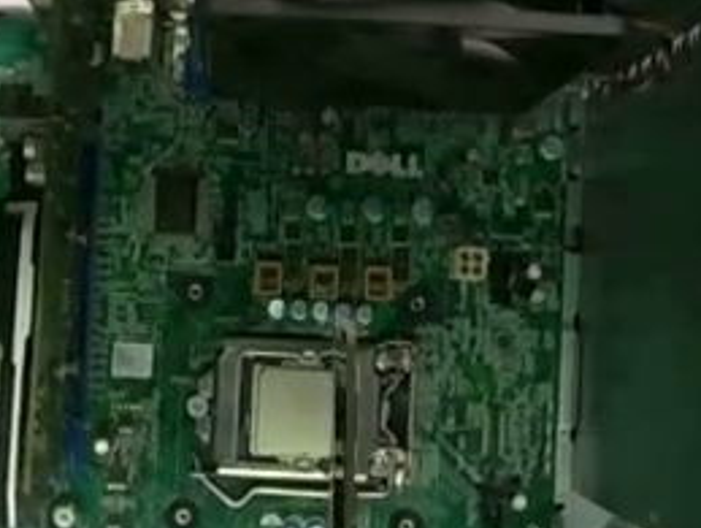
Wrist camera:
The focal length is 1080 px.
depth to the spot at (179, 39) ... 36.1 cm
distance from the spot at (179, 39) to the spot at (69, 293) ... 10.0 cm
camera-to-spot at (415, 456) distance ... 36.4 cm
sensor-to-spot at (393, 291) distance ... 36.4 cm
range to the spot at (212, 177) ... 36.1 cm
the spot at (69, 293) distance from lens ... 31.5 cm
